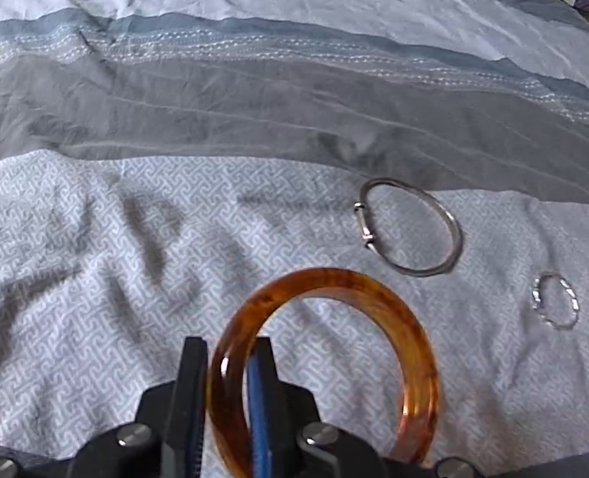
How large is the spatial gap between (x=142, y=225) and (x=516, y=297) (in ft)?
0.702

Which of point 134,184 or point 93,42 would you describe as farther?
point 93,42

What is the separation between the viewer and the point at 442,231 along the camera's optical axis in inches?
10.15

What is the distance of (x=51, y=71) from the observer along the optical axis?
0.313 m

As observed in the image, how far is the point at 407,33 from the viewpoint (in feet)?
1.554

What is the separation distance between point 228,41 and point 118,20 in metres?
0.129

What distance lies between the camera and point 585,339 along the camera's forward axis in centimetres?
22.2

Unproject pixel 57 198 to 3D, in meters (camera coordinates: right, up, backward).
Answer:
(-0.131, 0.023, -0.219)

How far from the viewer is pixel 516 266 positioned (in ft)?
0.819

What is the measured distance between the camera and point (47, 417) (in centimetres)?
14.8

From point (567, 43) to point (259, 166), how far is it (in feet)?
2.352

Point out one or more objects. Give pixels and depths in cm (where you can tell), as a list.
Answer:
- striped bed (162,95): 30.4 cm
- silver bangle (409,228)

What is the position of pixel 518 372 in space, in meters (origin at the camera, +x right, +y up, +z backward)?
(0.120, -0.069, -0.203)

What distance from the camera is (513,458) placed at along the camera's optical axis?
6.77 inches

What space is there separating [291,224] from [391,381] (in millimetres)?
99

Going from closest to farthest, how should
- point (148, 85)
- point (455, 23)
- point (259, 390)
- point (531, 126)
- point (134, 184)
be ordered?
point (259, 390) → point (134, 184) → point (148, 85) → point (531, 126) → point (455, 23)

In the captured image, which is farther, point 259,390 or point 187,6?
point 187,6

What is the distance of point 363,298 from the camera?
0.139m
